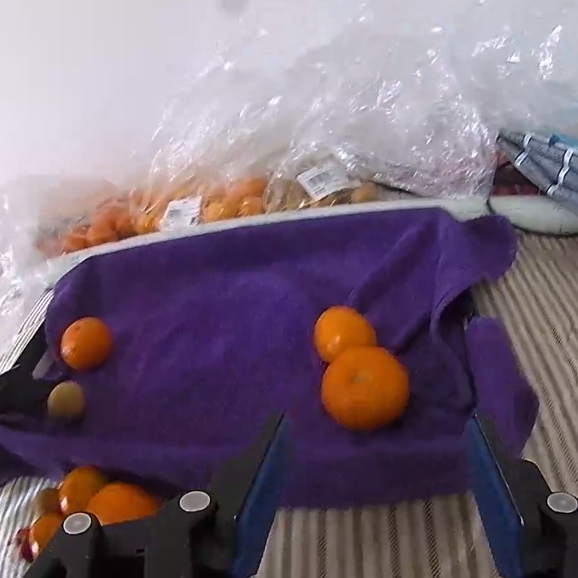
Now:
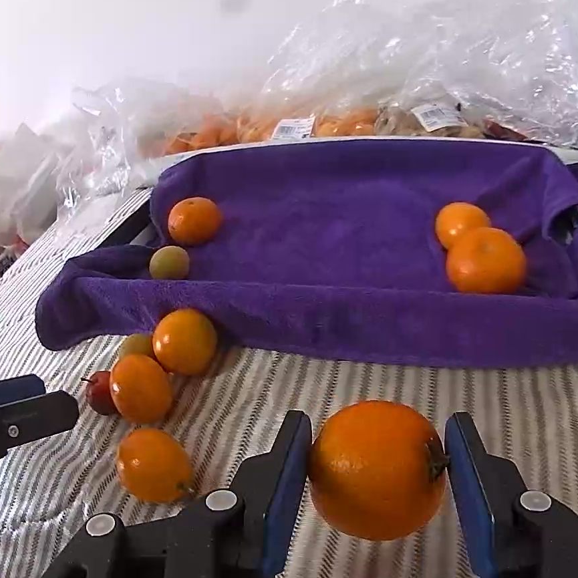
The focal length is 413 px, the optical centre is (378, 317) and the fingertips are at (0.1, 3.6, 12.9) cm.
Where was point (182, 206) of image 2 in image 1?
[71, 332]
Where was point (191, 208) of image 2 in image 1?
[79, 333]
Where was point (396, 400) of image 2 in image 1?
[287, 544]
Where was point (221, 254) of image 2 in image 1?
[112, 382]
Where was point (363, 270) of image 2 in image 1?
[244, 396]
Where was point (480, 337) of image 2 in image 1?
[360, 484]
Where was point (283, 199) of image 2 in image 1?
[168, 307]
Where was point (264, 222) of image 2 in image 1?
[151, 339]
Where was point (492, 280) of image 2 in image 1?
[370, 412]
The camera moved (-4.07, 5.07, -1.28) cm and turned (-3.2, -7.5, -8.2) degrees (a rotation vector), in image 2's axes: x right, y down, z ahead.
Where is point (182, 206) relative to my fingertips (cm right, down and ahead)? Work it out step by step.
Match in image 1: (71, 332)
Lens distortion: too large to triangulate
Depth ≈ 27.6 cm
Right of the camera ≈ -14.7 cm
Down from the camera ≈ -8.3 cm
Offset = (right, down, depth) − fingertips = (-14.7, -8.3, 27.6) − (0.1, 3.6, 12.9) = (-14.8, -11.9, 14.7) cm
Is that point where the fingertips would close? no
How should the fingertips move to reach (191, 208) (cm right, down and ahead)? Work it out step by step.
Match in image 1: (79, 333)
Lens distortion: too large to triangulate
Depth ≈ 27.5 cm
Right of the camera ≈ -13.8 cm
Down from the camera ≈ -8.1 cm
Offset = (right, down, depth) − fingertips = (-13.8, -8.1, 27.5) − (0.1, 3.6, 12.9) = (-13.9, -11.7, 14.6) cm
Is that point where the fingertips would close? no
